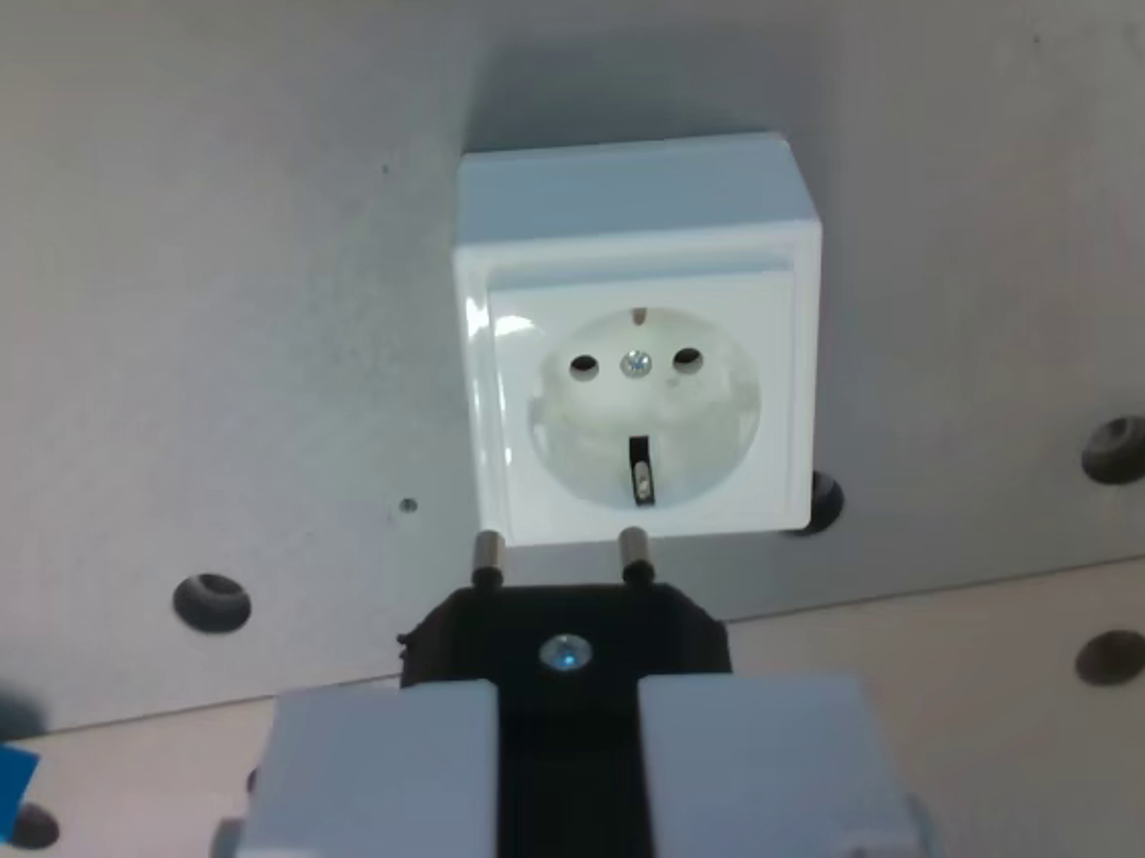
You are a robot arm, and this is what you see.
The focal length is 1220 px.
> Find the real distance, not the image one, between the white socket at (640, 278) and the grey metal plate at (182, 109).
0.098 m
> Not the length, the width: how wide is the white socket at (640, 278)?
0.061 m
